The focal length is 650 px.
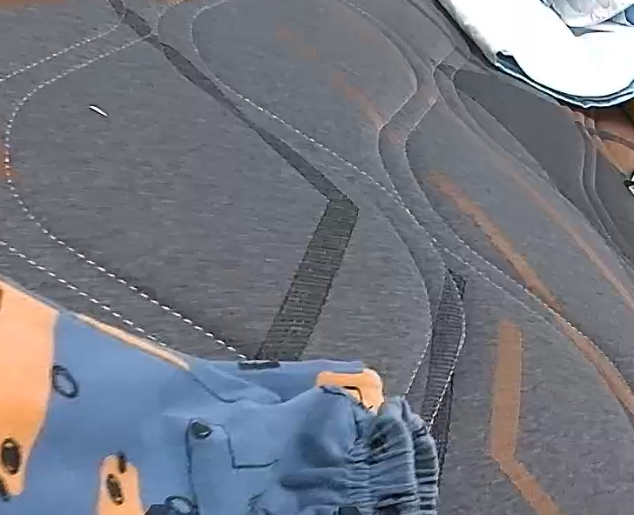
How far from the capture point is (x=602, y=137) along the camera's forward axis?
0.74 meters

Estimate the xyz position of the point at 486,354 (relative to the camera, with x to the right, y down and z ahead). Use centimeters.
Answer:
(9.4, 5.1, 34.4)

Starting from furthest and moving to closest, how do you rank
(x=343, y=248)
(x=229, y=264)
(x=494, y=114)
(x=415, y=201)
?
1. (x=494, y=114)
2. (x=415, y=201)
3. (x=343, y=248)
4. (x=229, y=264)

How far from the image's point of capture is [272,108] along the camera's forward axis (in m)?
0.40

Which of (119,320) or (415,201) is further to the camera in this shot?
(415,201)

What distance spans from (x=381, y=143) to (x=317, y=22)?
0.16 metres

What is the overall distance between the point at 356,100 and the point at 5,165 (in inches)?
10.60

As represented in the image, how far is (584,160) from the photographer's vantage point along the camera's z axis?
0.65 meters

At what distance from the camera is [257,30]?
0.47 metres

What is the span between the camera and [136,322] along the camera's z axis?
24.7 cm

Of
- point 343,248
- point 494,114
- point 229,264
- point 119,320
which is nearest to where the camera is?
point 119,320

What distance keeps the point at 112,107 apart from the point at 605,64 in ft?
2.37

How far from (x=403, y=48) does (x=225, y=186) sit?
33.3 cm

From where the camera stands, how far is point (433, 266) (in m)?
0.37

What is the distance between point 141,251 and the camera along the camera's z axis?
0.28 metres

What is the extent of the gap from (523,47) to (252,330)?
23.84 inches

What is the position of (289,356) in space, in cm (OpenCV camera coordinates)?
(-1.2, 4.2, 27.4)

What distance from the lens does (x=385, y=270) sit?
34.7cm

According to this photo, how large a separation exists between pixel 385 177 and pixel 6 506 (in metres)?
0.32

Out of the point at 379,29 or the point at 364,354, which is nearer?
the point at 364,354

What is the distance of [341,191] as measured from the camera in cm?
37.6

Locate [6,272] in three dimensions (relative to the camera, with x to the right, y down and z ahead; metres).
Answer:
(-0.122, 0.003, 0.235)

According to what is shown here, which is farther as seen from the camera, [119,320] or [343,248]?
[343,248]
